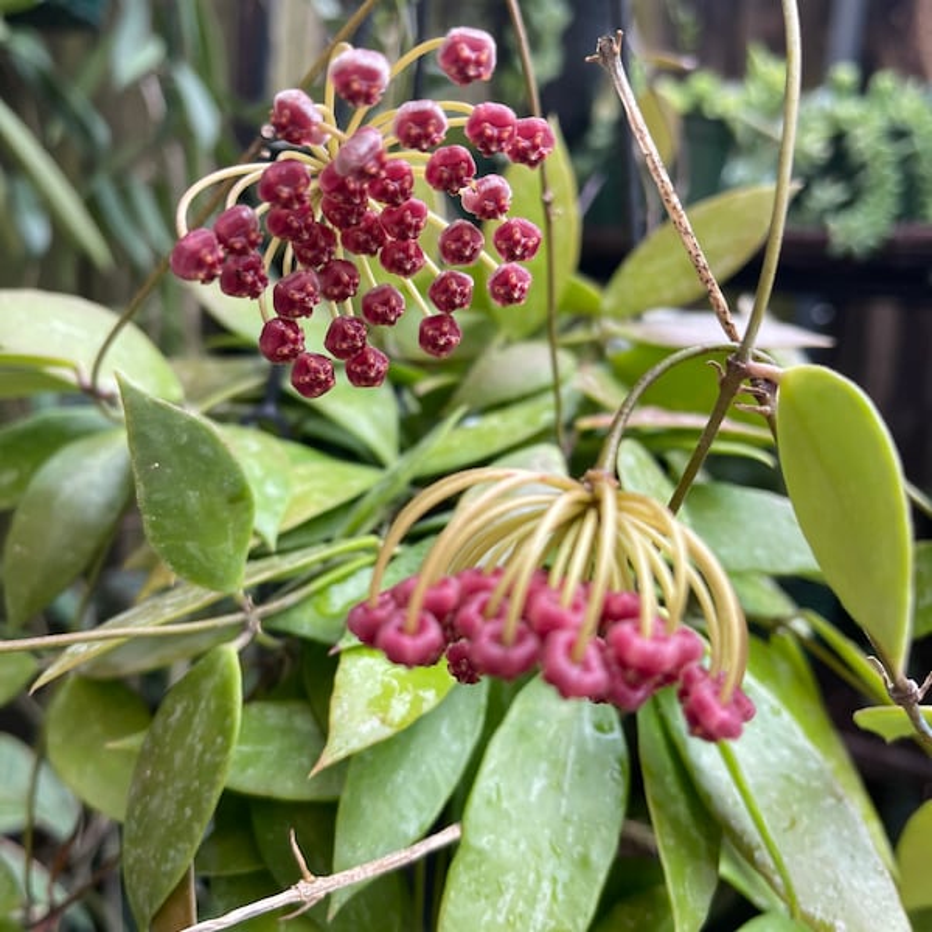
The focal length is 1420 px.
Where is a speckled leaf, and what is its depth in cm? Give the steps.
Position in the image: (848, 502)
Edges: (808, 365), (901, 667)
Apparent size = sqrt((901 - 808)^2 + (667 - 365)^2) = 316 px
Real size ≈ 5.2 cm
Depth = focal length * real size / apparent size = 1420 * 5.2 / 316 = 23.4 cm
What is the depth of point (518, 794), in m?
0.280
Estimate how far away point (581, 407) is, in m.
0.383
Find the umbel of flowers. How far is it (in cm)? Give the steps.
Position in the image: (566, 595)
Edges: (382, 549), (746, 642)
Apparent size = sqrt((746 - 382)^2 + (642 - 549)^2) = 376 px
Real size ≈ 5.7 cm
Depth = focal length * real size / apparent size = 1420 * 5.7 / 376 = 21.5 cm
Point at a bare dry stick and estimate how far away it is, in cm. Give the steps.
Position in the image: (660, 176)
Edges: (601, 36), (735, 340)
Apparent size = sqrt((735 - 601)^2 + (340 - 36)^2) = 332 px
Real size ≈ 6.1 cm
Depth = focal length * real size / apparent size = 1420 * 6.1 / 332 = 26.1 cm
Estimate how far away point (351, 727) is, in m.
0.271
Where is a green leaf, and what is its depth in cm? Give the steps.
Position in the image: (182, 609)
Edges: (33, 684), (372, 538)
Apparent size = sqrt((372 - 33)^2 + (684 - 538)^2) = 369 px
Real size ≈ 7.8 cm
Depth = focal length * real size / apparent size = 1420 * 7.8 / 369 = 30.0 cm
